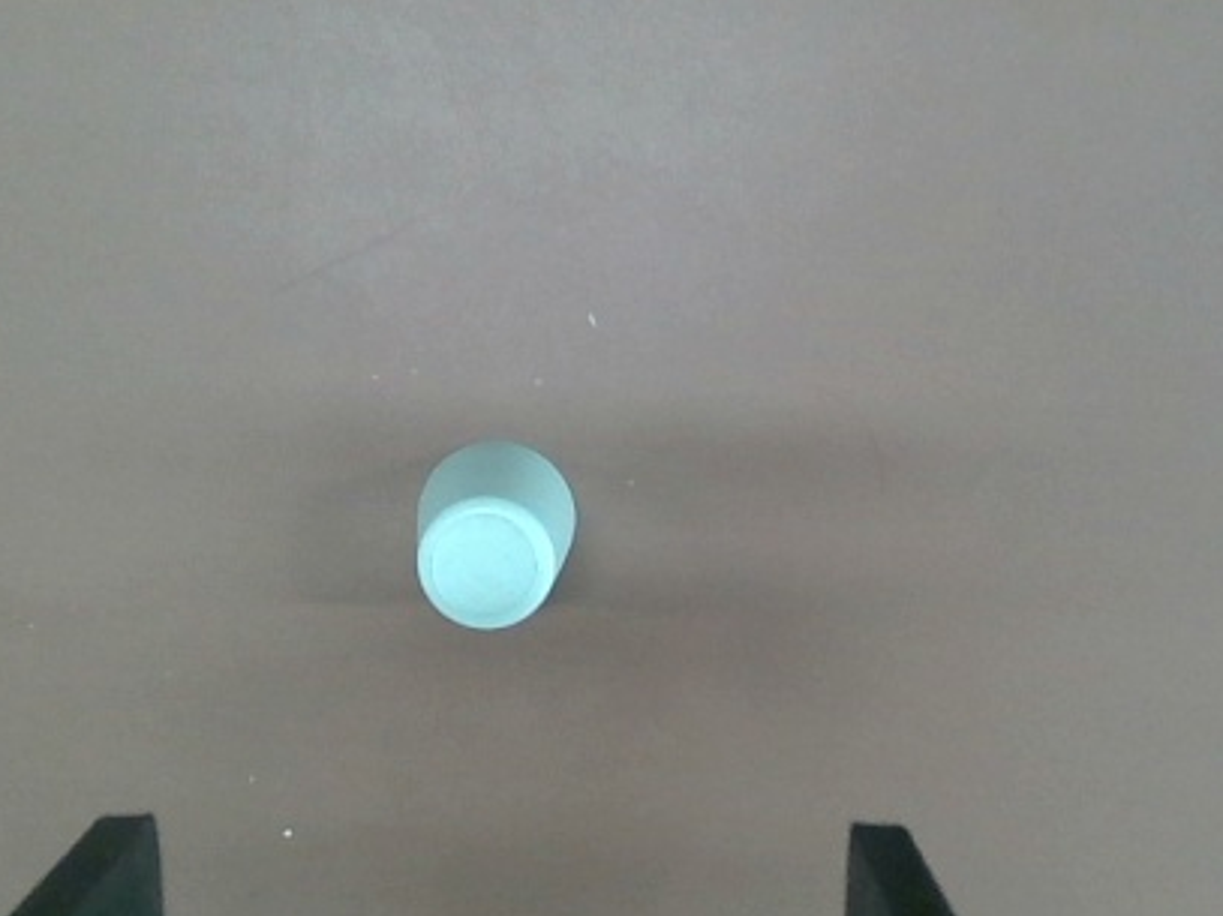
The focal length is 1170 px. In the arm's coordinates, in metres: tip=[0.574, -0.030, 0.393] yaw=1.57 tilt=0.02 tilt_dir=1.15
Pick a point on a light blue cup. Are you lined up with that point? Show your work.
Light blue cup: at (497, 506)
Spot straight below the gripper: (545, 450)
Gap right in the picture ≈ -0.018 m
Gap up in the picture ≈ -0.011 m
Picture right, in the arm's axes = (cos(yaw), sin(yaw)) = (cos(1.57), sin(1.57)) = (0.001, 1.000)
Picture up, in the arm's axes = (-sin(yaw), cos(yaw)) = (-1.000, 0.001)
Move = gap right × picture right + gap up × picture up = -0.018 × (0.001, 1.000) + (-0.011) × (-1.000, 0.001) = (0.011, -0.018) m
Target = tip + move = (0.574, -0.030) + (0.011, -0.018) = (0.585, -0.048) m
Distance to move = √(0.011² + (-0.018)²) = 0.021 m
Lined up (within 0.02 m)? 0.021 ≥ 0.02, so no
